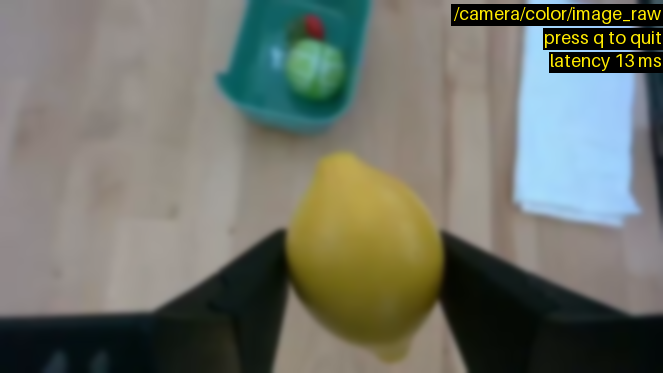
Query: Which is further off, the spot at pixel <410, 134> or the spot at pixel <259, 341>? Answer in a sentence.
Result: It's the spot at pixel <410, 134>.
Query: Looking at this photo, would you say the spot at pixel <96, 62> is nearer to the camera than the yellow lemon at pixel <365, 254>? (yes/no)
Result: No
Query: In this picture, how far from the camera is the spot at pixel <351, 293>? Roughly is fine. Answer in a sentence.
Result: That's 81 millimeters.
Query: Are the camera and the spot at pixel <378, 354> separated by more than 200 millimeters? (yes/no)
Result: No
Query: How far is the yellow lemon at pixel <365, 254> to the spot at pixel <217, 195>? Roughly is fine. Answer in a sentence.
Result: They're about 235 millimeters apart.
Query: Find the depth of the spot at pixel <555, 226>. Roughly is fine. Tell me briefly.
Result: 319 millimeters.
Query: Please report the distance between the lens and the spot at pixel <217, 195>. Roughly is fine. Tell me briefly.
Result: 288 millimeters, roughly.
